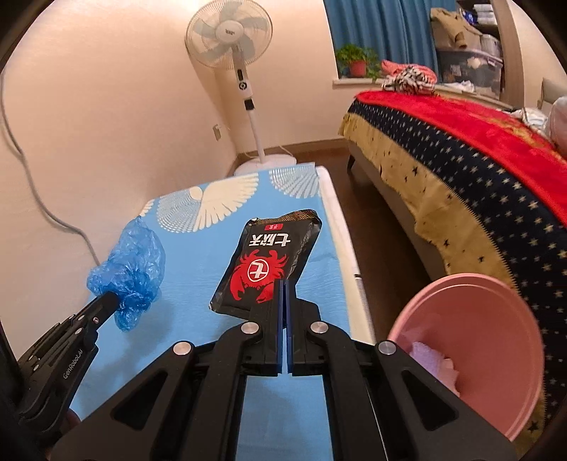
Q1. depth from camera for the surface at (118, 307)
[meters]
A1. approx. 0.144 m

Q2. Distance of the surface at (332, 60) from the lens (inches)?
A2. approx. 41.3 in

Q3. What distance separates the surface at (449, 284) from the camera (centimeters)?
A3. approx. 21.2 cm

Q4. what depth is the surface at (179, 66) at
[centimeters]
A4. approx. 68.0 cm

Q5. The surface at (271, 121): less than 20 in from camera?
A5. no

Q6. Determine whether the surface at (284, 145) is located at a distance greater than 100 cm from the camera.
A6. yes

